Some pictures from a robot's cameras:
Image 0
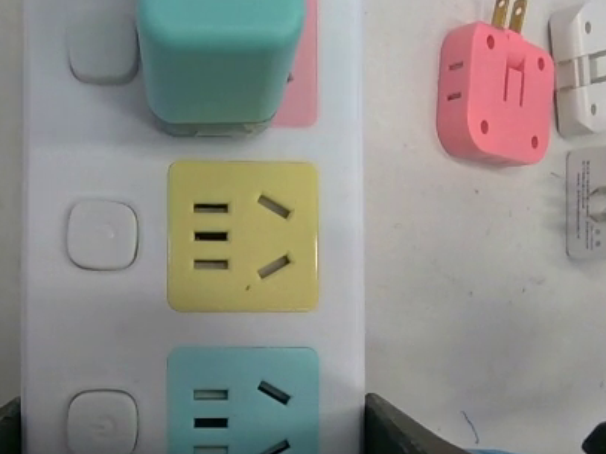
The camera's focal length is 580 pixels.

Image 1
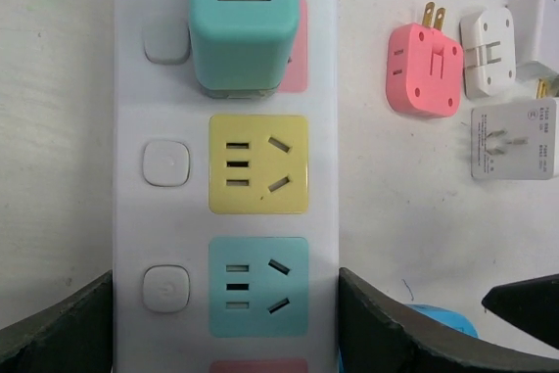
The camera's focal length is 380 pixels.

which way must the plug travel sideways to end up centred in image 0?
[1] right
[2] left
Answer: 2
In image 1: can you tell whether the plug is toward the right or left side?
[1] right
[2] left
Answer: 1
